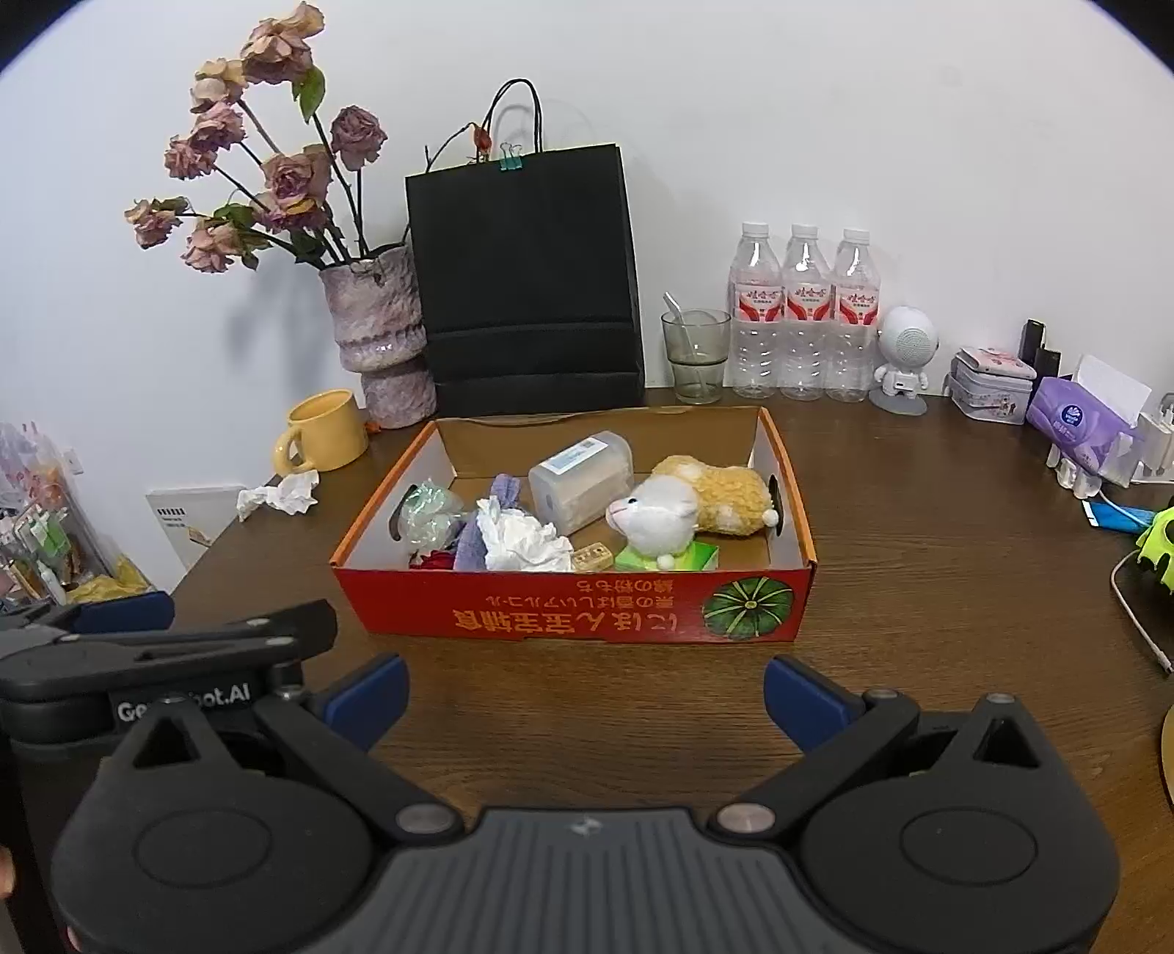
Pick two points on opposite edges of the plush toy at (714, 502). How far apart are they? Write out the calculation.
Real size ≈ 5.2 cm
Edges: (709, 531), (721, 467)
Size in pixels = √((721 − 709)² + (531 − 467)²) = 65 px
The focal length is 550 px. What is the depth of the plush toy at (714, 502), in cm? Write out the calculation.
Distance = focal length × real size / size in pixels = 550 × 5.2 / 65 = 44.0 cm
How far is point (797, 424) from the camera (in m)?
0.606
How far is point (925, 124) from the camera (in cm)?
43.4
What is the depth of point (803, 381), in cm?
64.7
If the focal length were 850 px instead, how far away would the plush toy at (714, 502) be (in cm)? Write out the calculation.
Distance = focal length × real size / size in pixels = 850 × 5.2 / 65 = 68.0 cm
